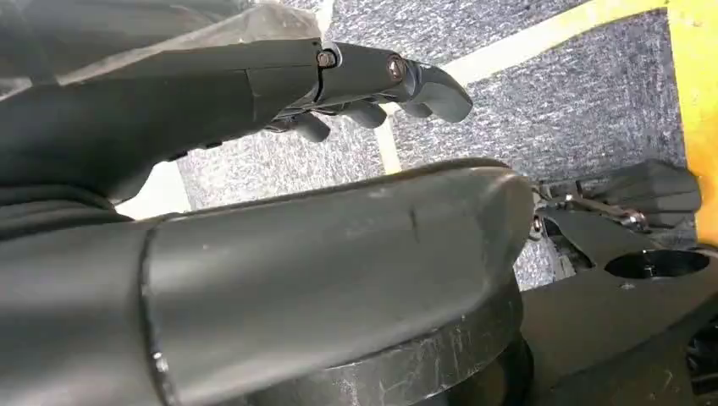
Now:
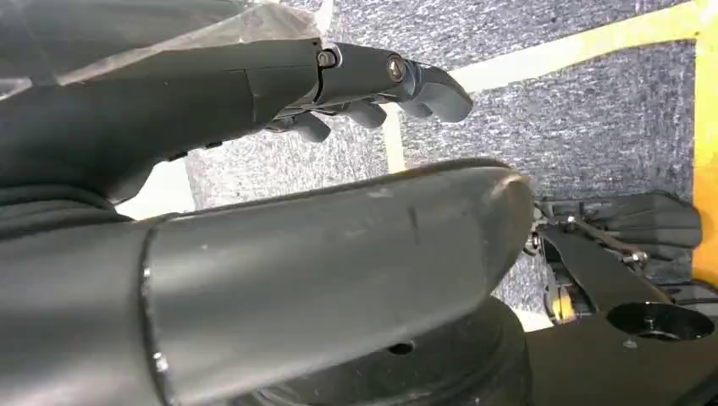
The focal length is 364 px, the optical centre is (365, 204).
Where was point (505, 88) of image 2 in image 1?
[488, 79]
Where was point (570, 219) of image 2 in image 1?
[568, 198]
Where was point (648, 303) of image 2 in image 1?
[645, 251]
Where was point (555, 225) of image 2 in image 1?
[555, 206]
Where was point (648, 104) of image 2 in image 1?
[630, 76]
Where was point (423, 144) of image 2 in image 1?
[416, 144]
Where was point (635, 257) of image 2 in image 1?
[633, 219]
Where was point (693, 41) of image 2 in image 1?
[664, 10]
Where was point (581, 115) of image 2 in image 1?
[566, 95]
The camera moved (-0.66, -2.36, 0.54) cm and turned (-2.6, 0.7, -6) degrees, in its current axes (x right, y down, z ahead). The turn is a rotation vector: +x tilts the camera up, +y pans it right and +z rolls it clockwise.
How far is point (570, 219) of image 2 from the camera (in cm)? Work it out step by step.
In image 1: (568, 198)
Lens distortion: small
Without the rotation = (568, 198) rotated by (2.6, -0.7, 6) degrees = (563, 202)
Parallax in y = 202 - 219 = -17 px
Pixels from centre = 202 - 204 = -2 px
Depth = (focal length * move down - pixels from centre * move ahead) / parallax = (364 * (-2.36) - (-2) * 0.54) / (-17) = (-859.04 - (-1.08)) / (-17) = -857.96 / (-17) = 50.5 cm
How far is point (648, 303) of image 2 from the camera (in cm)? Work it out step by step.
In image 1: (645, 251)
Lens distortion: small
Without the rotation = (645, 251) rotated by (2.6, -0.7, 6) degrees = (631, 262)
Parallax in y = 262 - 303 = -41 px
Pixels from centre = 262 - 204 = 58 px
Depth = (focal length * move down - pixels from centre * move ahead) / parallax = (364 * (-2.36) - 58 * 0.54) / (-41) = (-859.04 - 31.32) / (-41) = -890.36 / (-41) = 21.7 cm
